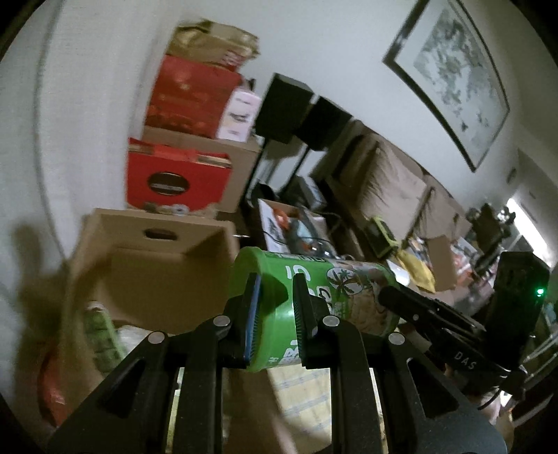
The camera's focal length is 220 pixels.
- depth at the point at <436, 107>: 0.977 meters
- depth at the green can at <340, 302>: 0.146 meters
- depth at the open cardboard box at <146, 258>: 0.321 meters
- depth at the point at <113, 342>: 0.178 meters
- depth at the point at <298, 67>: 0.762 meters
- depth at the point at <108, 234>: 0.276 meters
